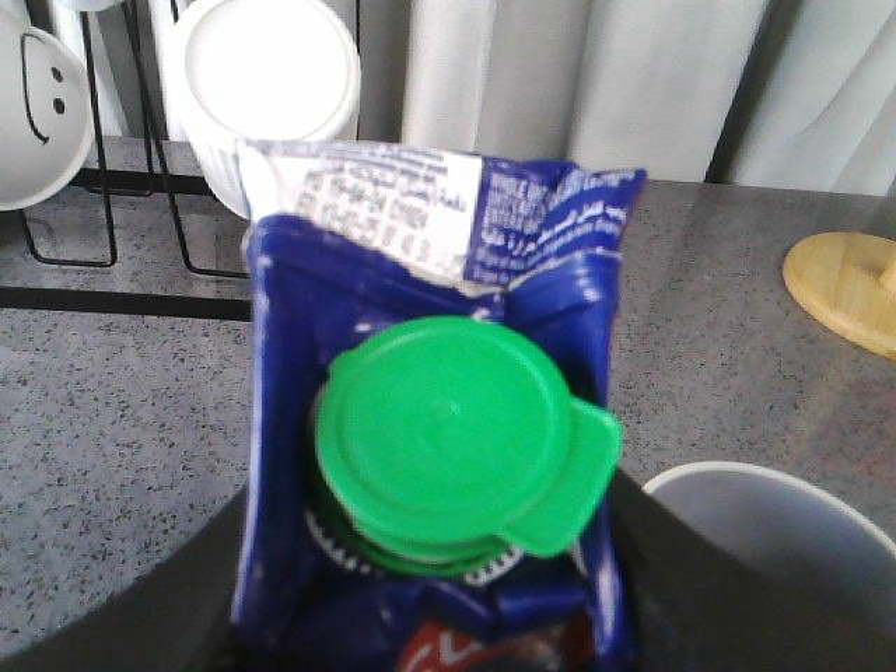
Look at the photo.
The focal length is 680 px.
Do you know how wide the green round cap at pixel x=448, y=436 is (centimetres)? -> About 3.4 cm.
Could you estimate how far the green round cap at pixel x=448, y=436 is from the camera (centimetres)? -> About 7.7 cm from the camera.
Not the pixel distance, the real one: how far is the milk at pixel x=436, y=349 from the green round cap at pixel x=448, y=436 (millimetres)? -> It's about 10 mm.
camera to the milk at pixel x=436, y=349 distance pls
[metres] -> Roughly 0.081 m from the viewpoint.
